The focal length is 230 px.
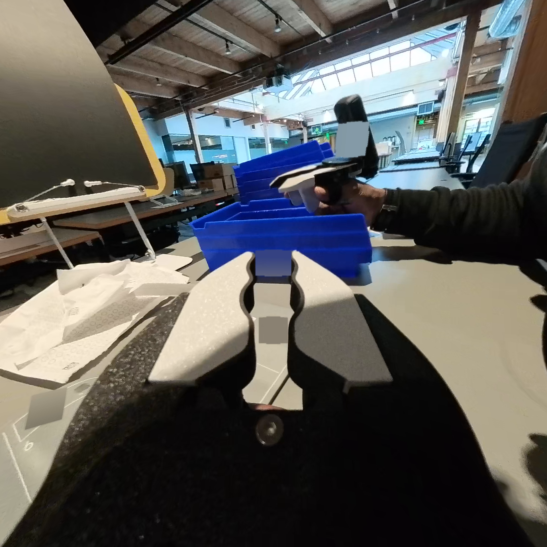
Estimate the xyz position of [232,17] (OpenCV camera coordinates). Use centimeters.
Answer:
(-72.9, -459.1, 412.1)

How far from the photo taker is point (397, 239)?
0.50m

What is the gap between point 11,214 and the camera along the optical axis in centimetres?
36.1

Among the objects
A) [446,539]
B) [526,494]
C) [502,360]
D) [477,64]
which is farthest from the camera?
[477,64]

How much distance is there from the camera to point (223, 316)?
8.2cm

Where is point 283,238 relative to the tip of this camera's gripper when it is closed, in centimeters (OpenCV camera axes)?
(1.6, -4.3, 21.3)

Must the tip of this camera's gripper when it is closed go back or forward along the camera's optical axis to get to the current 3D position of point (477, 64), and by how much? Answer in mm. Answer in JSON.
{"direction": "forward", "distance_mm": 4424}

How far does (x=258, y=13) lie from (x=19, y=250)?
5.54 m

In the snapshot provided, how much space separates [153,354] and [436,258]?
1.491 feet

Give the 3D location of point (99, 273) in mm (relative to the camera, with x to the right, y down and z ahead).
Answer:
(-251, -1, 332)

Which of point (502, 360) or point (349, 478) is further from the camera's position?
point (502, 360)

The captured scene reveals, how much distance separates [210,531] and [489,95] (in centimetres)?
740.2

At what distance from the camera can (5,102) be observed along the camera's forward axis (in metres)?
0.37

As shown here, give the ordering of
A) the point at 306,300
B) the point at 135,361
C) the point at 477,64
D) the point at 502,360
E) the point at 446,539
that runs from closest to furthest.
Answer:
the point at 446,539 < the point at 135,361 < the point at 306,300 < the point at 502,360 < the point at 477,64

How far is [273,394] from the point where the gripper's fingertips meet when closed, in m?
0.12

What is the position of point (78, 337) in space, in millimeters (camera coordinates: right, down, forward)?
(-233, 77, 275)

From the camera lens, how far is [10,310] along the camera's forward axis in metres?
0.40

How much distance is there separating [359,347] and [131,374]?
6.7cm

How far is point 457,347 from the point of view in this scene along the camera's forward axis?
0.22 metres

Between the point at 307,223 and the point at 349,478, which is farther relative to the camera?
the point at 307,223

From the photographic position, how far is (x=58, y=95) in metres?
0.41

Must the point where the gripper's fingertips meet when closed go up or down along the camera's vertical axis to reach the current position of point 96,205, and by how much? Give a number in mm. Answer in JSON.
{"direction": "up", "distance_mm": 121}

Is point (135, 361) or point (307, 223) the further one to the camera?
point (307, 223)

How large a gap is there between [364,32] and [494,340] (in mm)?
6720

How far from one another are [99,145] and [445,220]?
0.64 m

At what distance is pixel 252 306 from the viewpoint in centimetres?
10.7

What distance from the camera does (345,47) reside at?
4.83 metres
